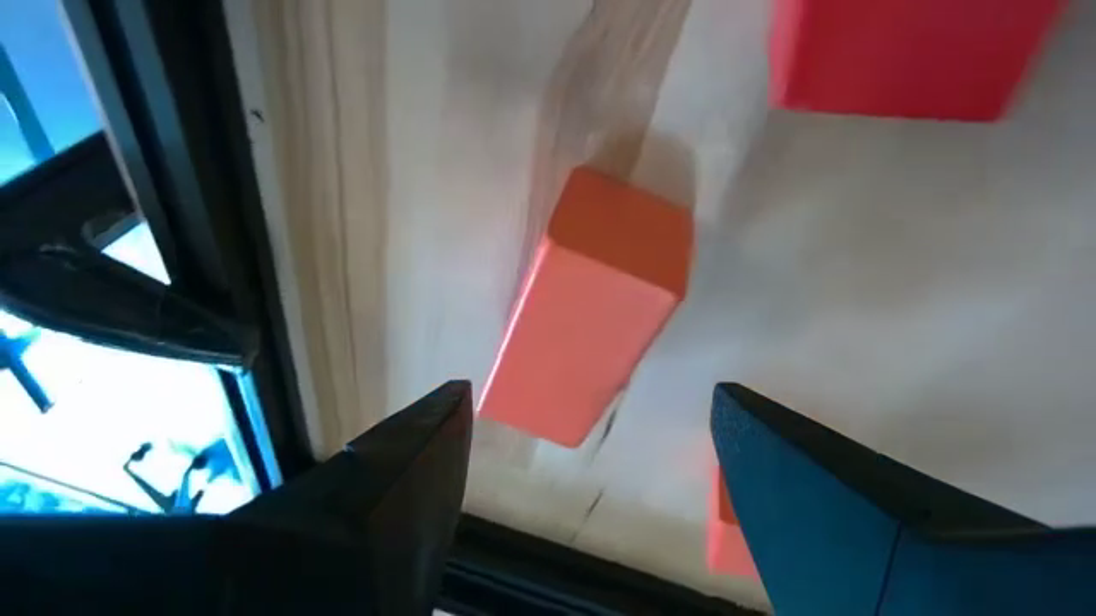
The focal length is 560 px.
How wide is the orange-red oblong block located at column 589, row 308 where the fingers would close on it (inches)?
about 1.1 inches
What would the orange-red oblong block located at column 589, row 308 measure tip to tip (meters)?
about 0.065 meters
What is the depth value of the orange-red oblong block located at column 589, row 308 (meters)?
about 0.107 meters
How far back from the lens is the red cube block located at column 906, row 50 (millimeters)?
about 69 millimeters
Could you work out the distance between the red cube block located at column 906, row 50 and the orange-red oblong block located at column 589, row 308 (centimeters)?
about 6.3 centimeters
